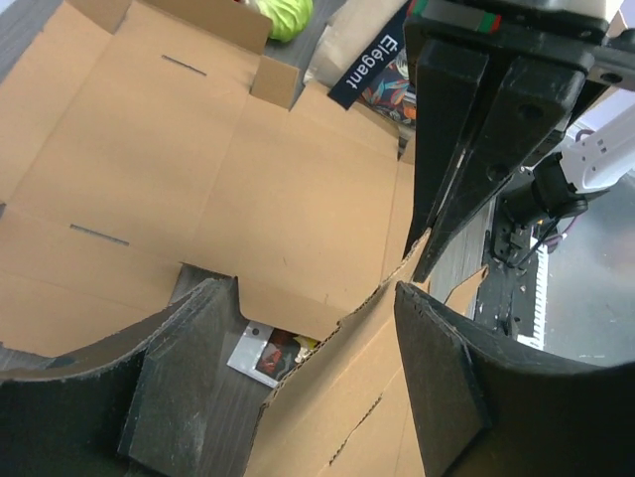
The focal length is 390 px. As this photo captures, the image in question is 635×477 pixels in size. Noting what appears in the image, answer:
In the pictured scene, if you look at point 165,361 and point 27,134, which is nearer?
point 165,361

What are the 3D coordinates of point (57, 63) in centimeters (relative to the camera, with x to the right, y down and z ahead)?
(-29.9, -20.3, 44.0)

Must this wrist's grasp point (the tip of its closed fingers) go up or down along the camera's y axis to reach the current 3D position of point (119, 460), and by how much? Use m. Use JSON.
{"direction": "down", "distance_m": 0.022}

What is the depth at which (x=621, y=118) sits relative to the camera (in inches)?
17.38

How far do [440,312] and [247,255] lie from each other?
37.4 centimetres

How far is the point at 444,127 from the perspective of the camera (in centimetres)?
15.3

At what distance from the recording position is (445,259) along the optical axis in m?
0.571

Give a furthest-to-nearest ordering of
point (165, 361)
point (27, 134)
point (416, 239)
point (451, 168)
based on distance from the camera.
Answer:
point (27, 134)
point (416, 239)
point (451, 168)
point (165, 361)

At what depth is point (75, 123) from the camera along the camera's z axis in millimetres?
437

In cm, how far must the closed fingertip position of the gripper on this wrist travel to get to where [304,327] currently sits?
29.5

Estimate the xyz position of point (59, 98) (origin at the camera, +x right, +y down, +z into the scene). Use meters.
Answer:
(-0.294, -0.160, 0.436)

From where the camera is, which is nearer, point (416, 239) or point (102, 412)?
point (102, 412)

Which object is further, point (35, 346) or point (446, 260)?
point (446, 260)

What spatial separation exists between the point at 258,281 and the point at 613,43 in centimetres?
38.7

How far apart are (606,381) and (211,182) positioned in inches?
18.49

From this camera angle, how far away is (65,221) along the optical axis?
0.402 m

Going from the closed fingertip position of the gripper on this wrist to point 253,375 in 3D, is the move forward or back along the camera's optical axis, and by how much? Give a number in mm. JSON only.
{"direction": "forward", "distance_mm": 271}

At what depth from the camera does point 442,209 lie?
7.17 inches

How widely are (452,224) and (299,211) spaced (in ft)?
1.112

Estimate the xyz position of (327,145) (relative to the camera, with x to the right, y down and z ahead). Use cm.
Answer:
(1.3, -13.6, 55.8)

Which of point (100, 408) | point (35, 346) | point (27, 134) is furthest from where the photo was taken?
point (27, 134)

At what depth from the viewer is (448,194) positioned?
176 mm

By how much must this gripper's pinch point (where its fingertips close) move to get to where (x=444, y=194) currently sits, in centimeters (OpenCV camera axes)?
(6.1, -3.9, 2.9)

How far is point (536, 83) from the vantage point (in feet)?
0.397

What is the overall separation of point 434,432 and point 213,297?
0.249ft

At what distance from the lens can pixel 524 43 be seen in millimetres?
122

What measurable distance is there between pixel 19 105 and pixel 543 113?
49.5cm
